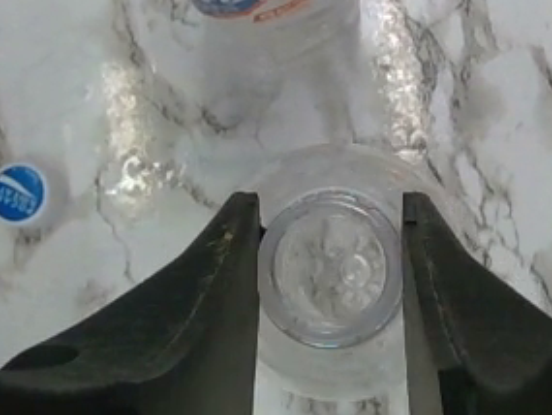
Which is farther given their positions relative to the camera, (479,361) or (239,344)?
(239,344)

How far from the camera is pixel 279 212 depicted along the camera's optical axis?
0.152 meters

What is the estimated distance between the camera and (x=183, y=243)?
35.8 cm

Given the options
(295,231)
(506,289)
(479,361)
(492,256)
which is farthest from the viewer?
(492,256)

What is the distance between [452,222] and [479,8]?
0.330 feet

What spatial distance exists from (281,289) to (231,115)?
0.217 meters

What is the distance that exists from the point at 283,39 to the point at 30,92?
13.6 centimetres

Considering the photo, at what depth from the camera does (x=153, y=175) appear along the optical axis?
36.0cm

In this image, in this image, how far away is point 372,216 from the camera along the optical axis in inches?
5.88

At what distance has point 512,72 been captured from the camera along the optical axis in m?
0.340

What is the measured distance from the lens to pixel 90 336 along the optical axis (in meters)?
0.087

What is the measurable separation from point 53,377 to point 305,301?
8.1 cm

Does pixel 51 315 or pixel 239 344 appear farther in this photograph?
pixel 51 315

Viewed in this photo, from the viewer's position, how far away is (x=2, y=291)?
1.208 ft

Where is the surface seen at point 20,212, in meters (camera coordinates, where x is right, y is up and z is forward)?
(-0.111, -0.001, 0.351)

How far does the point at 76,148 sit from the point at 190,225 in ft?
0.214

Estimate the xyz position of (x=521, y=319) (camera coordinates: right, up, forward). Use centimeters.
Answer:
(2.8, -1.2, 8.5)

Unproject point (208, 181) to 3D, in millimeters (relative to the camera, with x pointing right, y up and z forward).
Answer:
(-30, 13, 357)

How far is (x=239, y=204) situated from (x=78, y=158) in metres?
0.241

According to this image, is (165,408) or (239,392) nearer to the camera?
(165,408)

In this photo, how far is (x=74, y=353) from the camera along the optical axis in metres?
0.081

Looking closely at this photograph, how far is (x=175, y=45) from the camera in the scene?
0.360 metres

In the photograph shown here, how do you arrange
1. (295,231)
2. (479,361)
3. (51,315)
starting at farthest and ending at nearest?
(51,315), (295,231), (479,361)
